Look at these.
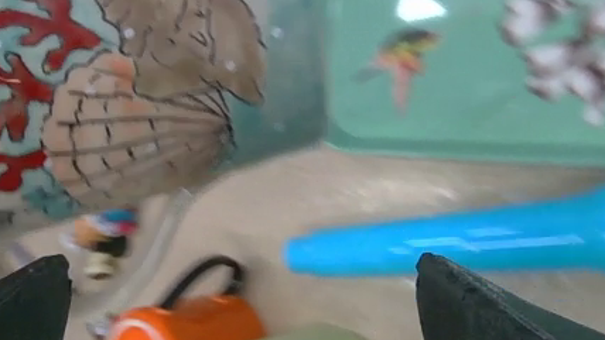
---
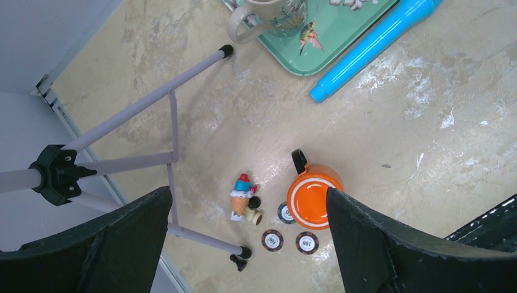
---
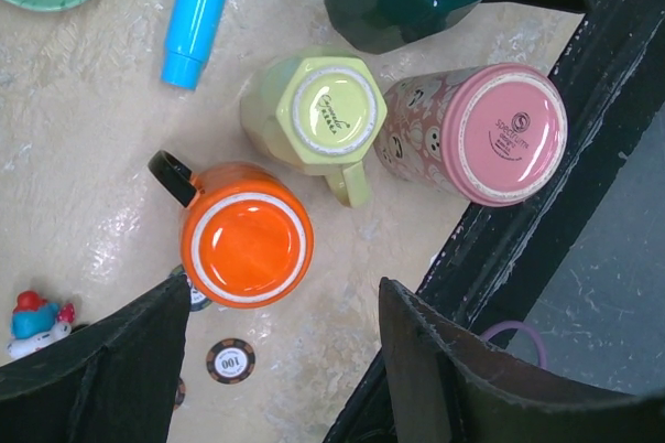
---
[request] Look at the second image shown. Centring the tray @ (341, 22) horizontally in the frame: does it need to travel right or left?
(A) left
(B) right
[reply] A
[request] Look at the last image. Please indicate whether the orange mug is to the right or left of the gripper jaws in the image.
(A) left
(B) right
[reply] A
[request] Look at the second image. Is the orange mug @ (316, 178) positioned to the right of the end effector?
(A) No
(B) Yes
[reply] B
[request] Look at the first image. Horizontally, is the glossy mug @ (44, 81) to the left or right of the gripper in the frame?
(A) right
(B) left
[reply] B
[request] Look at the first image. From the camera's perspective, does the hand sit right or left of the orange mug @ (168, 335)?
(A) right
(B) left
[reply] A
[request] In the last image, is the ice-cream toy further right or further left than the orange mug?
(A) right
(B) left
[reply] B
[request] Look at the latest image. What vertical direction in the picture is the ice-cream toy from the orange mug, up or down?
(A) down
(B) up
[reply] A
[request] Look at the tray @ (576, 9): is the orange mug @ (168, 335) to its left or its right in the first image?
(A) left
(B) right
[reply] A
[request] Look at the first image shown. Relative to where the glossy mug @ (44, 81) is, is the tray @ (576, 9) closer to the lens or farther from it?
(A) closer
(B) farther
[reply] B
